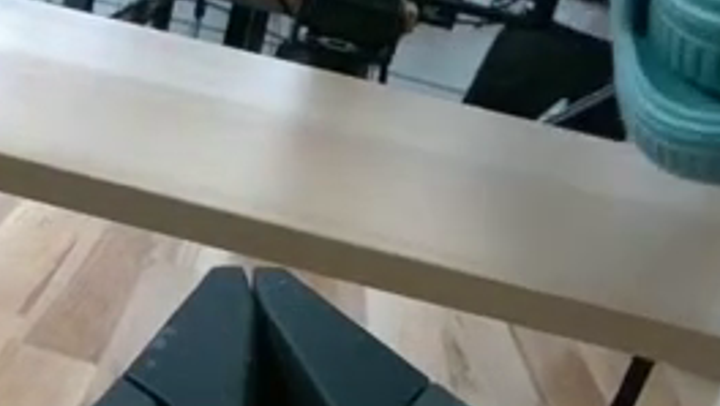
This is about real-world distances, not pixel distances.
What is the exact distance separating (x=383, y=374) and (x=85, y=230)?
482 millimetres

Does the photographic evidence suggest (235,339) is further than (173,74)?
No

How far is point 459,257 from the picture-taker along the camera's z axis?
0.884ft

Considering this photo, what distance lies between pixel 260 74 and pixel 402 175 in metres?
0.108

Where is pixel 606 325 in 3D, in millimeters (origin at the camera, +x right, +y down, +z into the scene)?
(67, 34, 268)

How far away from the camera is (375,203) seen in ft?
0.951

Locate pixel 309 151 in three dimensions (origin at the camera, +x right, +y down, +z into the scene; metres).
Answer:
(-0.019, -0.019, 0.321)

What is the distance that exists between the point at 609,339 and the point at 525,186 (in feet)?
0.308

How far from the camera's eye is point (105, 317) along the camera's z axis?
0.451 metres

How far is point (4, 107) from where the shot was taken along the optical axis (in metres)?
0.272

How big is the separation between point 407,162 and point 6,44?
0.166 metres

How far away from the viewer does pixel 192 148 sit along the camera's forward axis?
0.947ft

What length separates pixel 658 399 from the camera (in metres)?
0.564

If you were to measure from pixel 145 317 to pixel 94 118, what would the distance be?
0.199m

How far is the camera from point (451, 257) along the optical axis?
0.267m

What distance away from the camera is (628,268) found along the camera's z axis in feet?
0.987

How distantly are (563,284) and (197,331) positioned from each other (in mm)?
203

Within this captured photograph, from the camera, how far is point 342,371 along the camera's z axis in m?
0.077

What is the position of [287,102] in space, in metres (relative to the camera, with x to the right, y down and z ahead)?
(-0.031, -0.043, 0.372)
